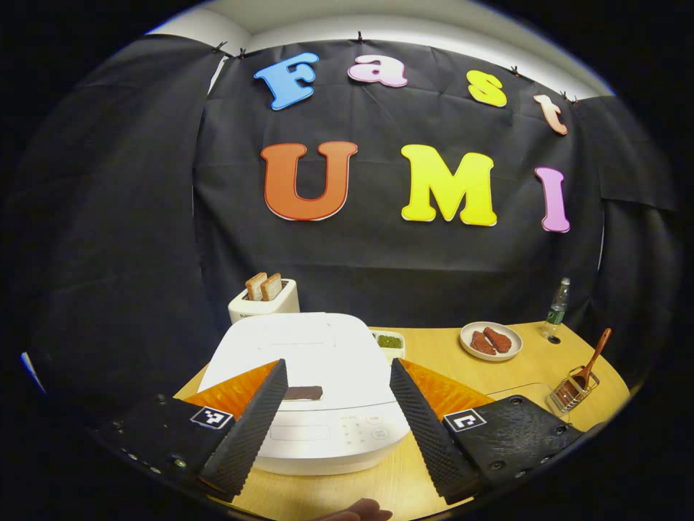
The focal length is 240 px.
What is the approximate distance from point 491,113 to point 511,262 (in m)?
0.693

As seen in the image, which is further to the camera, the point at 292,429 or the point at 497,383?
the point at 497,383

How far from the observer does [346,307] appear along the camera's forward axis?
2.636 ft

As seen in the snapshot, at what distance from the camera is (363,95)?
0.639m

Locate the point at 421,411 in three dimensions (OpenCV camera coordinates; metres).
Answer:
(0.034, 0.079, 0.081)

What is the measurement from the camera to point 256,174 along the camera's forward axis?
0.712 m

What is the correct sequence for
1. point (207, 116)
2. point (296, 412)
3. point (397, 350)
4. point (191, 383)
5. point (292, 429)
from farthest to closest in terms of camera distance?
point (207, 116) > point (397, 350) > point (191, 383) > point (296, 412) > point (292, 429)

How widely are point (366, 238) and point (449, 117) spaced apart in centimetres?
62.1

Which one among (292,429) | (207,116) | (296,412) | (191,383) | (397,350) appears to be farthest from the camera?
(207,116)

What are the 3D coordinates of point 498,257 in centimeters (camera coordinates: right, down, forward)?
(55.6, -1.7, 71.7)

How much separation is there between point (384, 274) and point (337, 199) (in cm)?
32.5

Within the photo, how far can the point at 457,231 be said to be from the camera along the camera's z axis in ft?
2.384

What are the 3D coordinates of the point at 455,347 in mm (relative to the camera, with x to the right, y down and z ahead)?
(307, 279, 557)

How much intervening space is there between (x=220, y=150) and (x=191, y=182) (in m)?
0.169

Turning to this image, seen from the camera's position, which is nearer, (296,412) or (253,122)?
(296,412)

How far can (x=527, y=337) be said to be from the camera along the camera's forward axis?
54.9 cm

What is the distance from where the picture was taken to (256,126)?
0.670m

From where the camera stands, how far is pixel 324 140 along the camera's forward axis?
0.691 metres

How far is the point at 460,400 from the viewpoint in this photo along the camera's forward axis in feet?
0.266

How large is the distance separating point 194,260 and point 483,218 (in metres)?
1.052

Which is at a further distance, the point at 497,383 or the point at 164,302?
the point at 164,302

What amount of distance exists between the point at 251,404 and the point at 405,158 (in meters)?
0.809

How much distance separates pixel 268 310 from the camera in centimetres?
45.8
